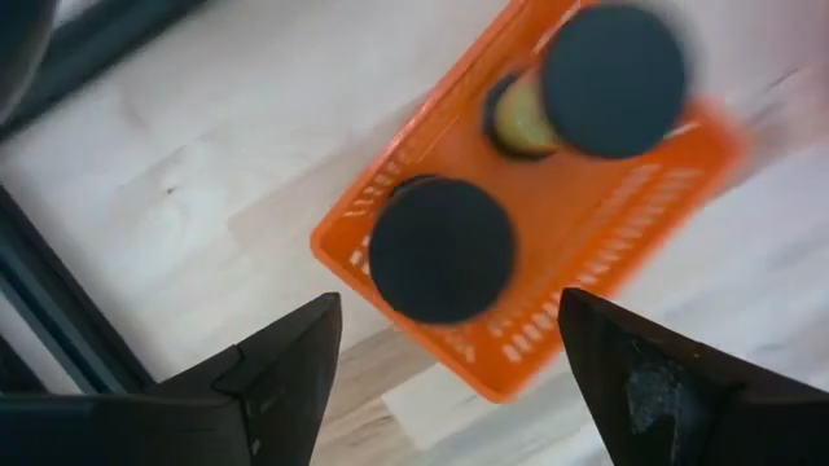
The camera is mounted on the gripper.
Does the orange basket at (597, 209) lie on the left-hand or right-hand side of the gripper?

right

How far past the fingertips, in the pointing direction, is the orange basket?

0.122 m

